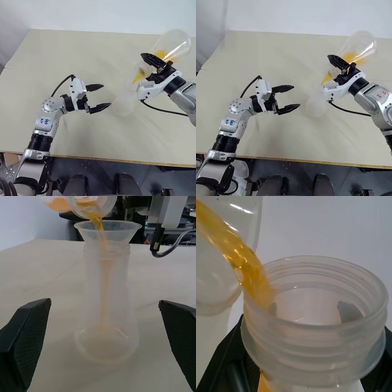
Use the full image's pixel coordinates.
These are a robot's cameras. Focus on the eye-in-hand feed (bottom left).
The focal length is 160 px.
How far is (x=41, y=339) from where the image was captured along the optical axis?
0.082 meters

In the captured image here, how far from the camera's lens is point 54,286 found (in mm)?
373

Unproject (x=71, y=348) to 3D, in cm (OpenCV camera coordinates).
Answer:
(-3.5, 7.1, 20.8)

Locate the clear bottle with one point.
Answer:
(106, 298)

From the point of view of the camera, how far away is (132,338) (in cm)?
21.8

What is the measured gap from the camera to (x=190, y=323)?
0.072 metres

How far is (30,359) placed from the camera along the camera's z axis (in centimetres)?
6.8

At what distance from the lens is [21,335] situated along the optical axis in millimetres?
62

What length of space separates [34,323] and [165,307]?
7.2 cm

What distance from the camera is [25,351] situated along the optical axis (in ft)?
0.213

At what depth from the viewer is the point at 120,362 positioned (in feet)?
0.624

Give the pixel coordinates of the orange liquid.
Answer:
(102, 278)

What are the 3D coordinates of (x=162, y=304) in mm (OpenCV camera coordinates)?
(39, 6, 100)

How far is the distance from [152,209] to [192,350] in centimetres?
13.6

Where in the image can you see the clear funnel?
[107, 230]
